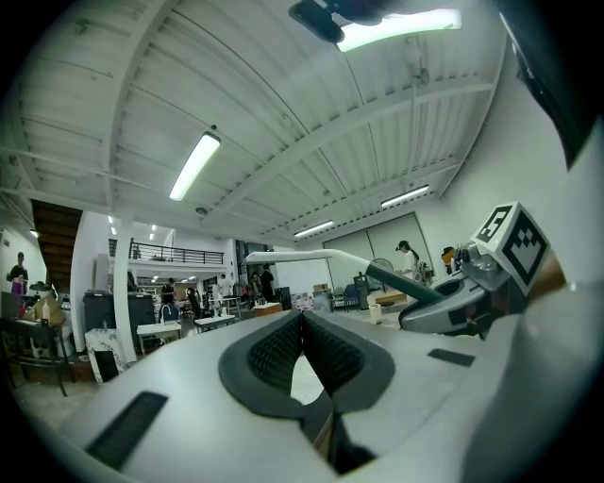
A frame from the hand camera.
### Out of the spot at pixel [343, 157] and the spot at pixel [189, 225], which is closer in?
spot at pixel [343, 157]

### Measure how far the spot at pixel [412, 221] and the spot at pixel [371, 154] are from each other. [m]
3.35

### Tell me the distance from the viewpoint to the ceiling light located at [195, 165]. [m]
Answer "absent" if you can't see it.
1.22

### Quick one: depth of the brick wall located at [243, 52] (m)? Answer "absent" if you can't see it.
absent

